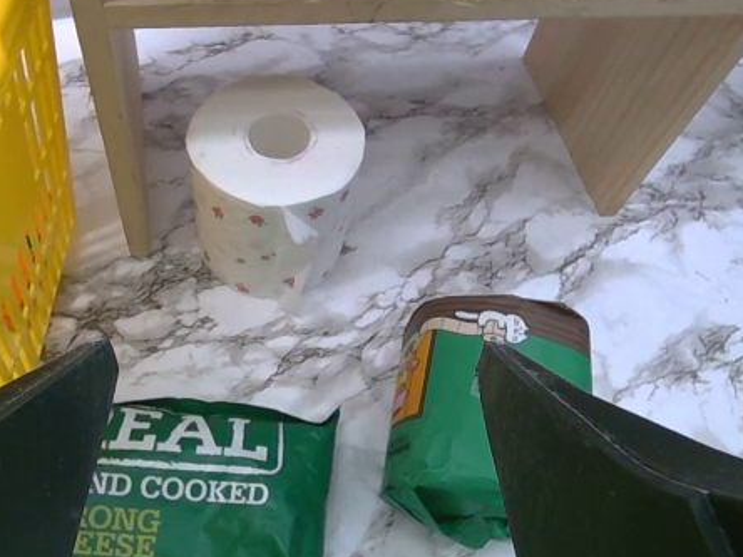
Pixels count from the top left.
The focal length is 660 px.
- Reading across the image the way English is read, which one comes later, the roll or the dark green package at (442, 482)?
(1) the roll (2) the dark green package
- 2
- If sunlight bounced off a mirror at the roll and landed on the dark green package, which way in the frame would the reflected light travel, left or right?
(1) right (2) left
- 1
